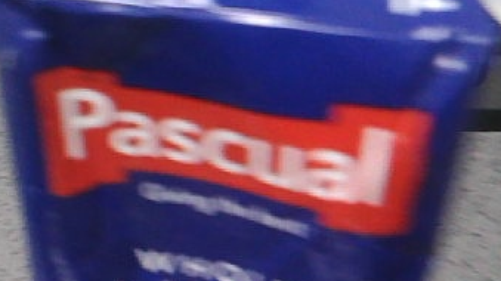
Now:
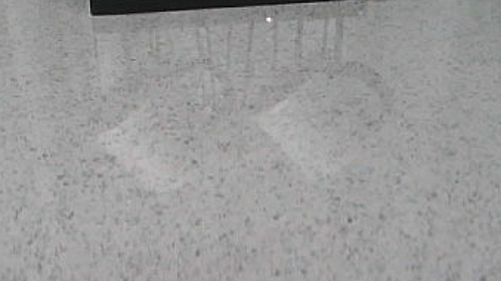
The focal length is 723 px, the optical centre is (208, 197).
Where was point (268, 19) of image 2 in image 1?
hidden
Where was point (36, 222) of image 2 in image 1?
out of view
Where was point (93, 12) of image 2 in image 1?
hidden
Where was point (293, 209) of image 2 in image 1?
out of view
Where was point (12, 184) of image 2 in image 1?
out of view
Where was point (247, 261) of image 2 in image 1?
out of view
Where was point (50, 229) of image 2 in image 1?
out of view
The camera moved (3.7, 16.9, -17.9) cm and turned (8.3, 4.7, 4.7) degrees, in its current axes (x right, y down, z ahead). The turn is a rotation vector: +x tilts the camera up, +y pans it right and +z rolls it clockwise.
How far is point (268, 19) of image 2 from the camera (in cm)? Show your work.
Match in image 1: hidden, so can't triangulate
Estimated depth ≈ 55.3 cm
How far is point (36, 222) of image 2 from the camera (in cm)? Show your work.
Match in image 1: out of view, so can't triangulate
Estimated depth ≈ 32.6 cm
